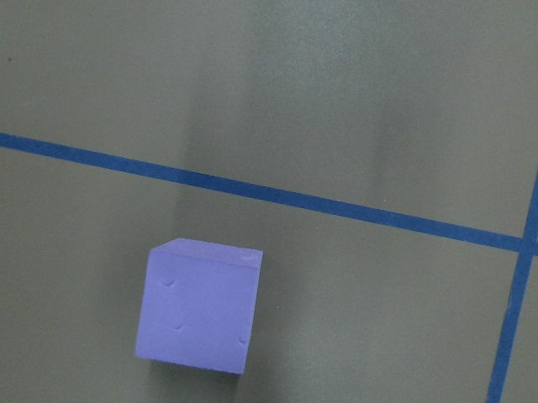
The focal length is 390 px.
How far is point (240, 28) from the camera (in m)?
0.271
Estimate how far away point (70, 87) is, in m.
0.273
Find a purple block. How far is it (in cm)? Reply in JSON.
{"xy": [197, 315], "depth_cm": 21.4}
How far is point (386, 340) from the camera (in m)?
0.271
